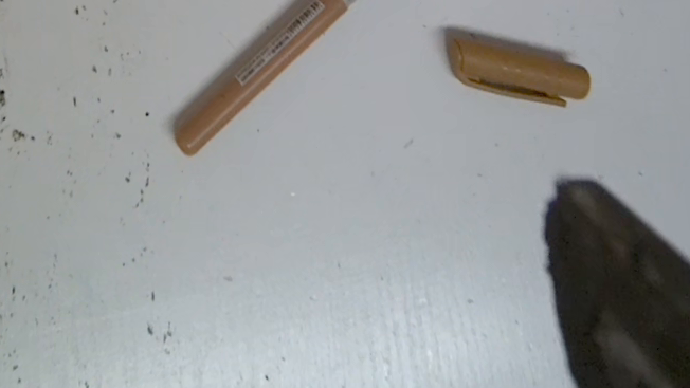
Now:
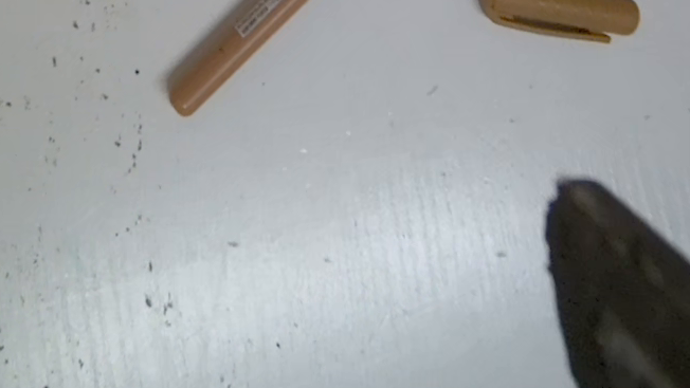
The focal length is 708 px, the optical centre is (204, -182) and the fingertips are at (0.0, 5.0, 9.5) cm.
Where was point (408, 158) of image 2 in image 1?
[386, 205]
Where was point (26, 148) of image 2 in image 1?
[46, 179]
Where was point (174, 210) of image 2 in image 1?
[175, 244]
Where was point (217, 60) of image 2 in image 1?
[219, 106]
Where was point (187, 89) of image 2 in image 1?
[191, 131]
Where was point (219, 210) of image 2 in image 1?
[216, 246]
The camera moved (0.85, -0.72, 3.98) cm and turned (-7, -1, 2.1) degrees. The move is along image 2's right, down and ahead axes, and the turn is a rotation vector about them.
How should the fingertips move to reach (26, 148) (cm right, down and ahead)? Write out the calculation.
Same point in image 1: (46, 179)
Lens distortion: small
Without the rotation = (46, 179) rotated by (7, 1, -2.1) degrees = (78, 80)
Parallax in y = 80 - 148 = -68 px
Pixels from centre = 80 - (-182) = 262 px
Depth = (focal length * move down - pixels from centre * move ahead) / parallax = (708 * (-0.72) - 262 * 3.98) / (-68) = (-509.76 - 1042.76) / (-68) = -1552.52 / (-68) = 22.8 cm
Right of the camera ~ -5.7 cm
Down from the camera ~ 10.0 cm
From the fingertips = (right, down, depth) - fingertips = (-5.7, 10.0, 22.8) - (0.0, 5.0, 9.5) = (-5.7, 5.0, 13.3) cm
Would the fingertips close on that exact spot? no
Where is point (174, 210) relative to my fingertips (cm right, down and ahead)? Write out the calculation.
Same point in image 1: (175, 244)
Lens distortion: small
Without the rotation = (175, 244) rotated by (7, 1, -2.1) degrees = (202, 134)
Parallax in y = 134 - 210 = -76 px
Pixels from centre = 134 - (-182) = 316 px
Depth = (focal length * move down - pixels from centre * move ahead) / parallax = (708 * (-0.72) - 316 * 3.98) / (-76) = (-509.76 - 1257.68) / (-76) = -1767.44 / (-76) = 23.3 cm
Right of the camera ~ -1.0 cm
Down from the camera ~ 12.1 cm
From the fingertips = (right, down, depth) - fingertips = (-1.0, 12.1, 23.3) - (0.0, 5.0, 9.5) = (-1.0, 7.1, 13.8) cm
Would the fingertips close on that exact spot? no
